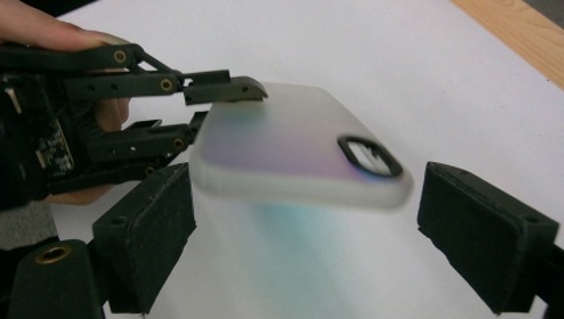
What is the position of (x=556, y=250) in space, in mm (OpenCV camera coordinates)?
(58, 19, 60)

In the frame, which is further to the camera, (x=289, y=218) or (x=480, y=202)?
(x=289, y=218)

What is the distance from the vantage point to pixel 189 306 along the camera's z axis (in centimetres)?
24.3

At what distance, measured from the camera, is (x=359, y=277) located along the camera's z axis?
24.4cm

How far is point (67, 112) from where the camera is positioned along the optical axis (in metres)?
0.136

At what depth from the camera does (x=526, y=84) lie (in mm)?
303

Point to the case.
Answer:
(293, 142)

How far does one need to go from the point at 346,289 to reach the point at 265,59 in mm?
256

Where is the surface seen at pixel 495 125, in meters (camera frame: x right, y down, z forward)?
(0.217, -0.034, 0.288)

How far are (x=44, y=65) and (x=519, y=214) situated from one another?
0.579 ft

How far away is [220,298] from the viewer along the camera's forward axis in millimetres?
243

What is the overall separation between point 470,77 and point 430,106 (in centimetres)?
6.0

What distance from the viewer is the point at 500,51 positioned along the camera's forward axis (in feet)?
1.051

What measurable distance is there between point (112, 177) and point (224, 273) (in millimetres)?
139

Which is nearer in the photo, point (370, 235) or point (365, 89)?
point (370, 235)

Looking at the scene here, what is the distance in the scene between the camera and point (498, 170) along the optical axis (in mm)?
271

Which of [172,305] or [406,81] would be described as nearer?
[172,305]

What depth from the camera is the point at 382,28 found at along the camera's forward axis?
0.343 meters
